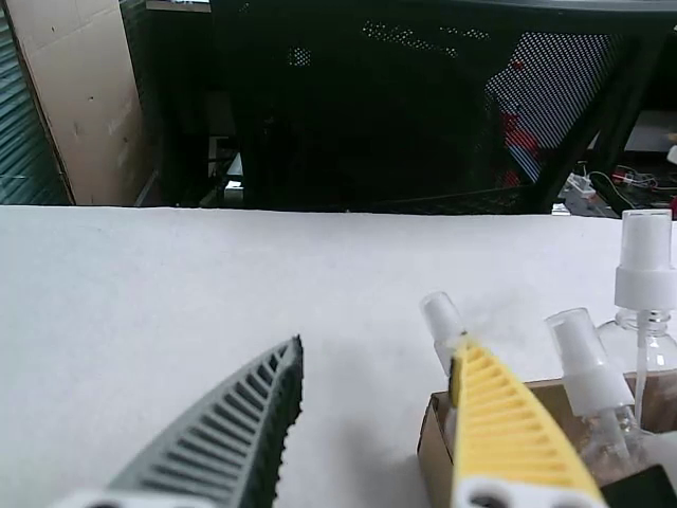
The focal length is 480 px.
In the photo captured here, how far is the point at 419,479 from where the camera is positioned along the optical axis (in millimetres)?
250

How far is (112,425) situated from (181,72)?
1.639 metres

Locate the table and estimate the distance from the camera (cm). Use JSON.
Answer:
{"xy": [159, 296], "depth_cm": 34.8}

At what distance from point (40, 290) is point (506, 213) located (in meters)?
0.571

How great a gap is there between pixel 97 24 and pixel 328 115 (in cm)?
81.5

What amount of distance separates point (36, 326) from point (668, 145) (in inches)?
104.10

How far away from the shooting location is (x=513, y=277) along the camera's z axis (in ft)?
1.269

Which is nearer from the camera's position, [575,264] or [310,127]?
[575,264]

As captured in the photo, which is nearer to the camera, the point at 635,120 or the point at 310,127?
the point at 310,127

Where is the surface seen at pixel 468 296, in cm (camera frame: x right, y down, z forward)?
(9.9, 3.2, 36.5)

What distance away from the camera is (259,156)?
611 mm

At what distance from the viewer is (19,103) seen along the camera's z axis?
0.844 metres

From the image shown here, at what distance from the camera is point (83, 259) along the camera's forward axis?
0.376 metres

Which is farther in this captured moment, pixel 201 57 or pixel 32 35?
pixel 201 57

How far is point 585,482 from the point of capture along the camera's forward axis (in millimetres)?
76

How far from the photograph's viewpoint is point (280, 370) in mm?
110

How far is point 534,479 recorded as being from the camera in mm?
77

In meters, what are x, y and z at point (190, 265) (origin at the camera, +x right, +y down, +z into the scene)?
(-0.118, 0.008, 0.378)
